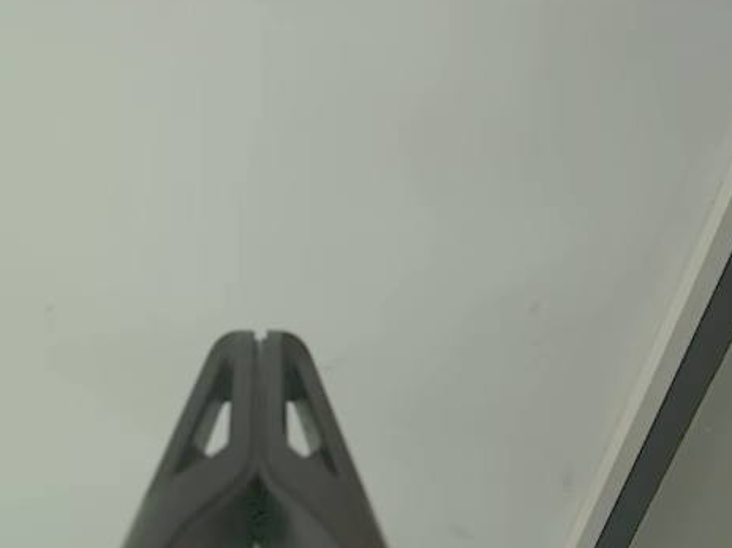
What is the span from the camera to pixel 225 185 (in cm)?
59.8

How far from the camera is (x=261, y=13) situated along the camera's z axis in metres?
0.54

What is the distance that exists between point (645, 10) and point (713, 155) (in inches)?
5.62

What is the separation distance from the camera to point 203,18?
0.54 metres

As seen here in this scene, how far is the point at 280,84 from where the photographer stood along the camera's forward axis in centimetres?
56.9

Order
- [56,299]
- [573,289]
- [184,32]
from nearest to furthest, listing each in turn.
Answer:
[184,32]
[56,299]
[573,289]

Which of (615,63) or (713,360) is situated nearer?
(615,63)

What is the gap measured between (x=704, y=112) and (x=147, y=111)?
433mm

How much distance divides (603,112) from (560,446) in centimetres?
34.2

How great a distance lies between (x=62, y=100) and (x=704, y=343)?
1.973ft

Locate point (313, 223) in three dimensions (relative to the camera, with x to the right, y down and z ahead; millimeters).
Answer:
(-47, -41, 628)

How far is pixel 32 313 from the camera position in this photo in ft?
2.03

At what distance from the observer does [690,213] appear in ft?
2.27

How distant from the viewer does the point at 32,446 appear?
2.243 feet

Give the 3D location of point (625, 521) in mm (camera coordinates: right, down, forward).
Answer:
(274, 269, 861)

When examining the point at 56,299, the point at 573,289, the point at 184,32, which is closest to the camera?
the point at 184,32

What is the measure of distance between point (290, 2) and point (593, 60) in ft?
0.76

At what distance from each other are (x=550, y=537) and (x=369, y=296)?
0.39 m

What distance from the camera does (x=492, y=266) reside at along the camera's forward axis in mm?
679

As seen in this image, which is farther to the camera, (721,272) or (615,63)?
(721,272)

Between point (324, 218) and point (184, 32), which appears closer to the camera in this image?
point (184, 32)

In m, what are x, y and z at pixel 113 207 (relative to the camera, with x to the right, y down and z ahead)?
(-0.201, -0.052, 0.588)

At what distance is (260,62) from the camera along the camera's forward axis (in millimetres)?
558
